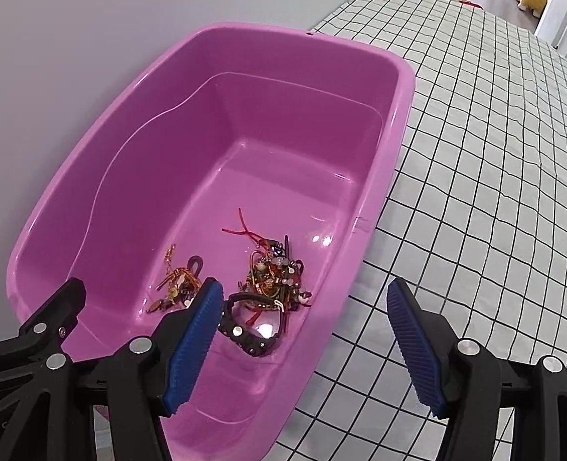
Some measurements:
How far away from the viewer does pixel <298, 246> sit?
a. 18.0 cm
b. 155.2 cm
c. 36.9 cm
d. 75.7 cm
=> c
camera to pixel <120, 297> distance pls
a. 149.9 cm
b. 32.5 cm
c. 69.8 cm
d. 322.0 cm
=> b
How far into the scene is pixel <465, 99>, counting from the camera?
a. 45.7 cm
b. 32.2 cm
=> a
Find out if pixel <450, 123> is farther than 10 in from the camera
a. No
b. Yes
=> b
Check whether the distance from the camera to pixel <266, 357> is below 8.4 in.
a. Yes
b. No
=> b
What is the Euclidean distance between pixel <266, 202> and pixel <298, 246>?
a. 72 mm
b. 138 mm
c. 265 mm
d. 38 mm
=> a
